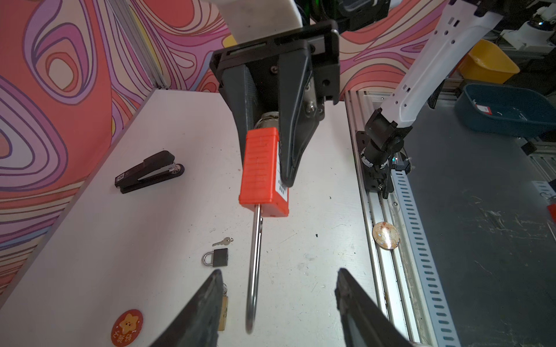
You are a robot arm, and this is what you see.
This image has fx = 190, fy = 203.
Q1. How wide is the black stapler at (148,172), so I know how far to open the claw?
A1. Roughly 66 millimeters.

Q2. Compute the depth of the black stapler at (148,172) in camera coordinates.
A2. It's roughly 483 millimeters from the lens.

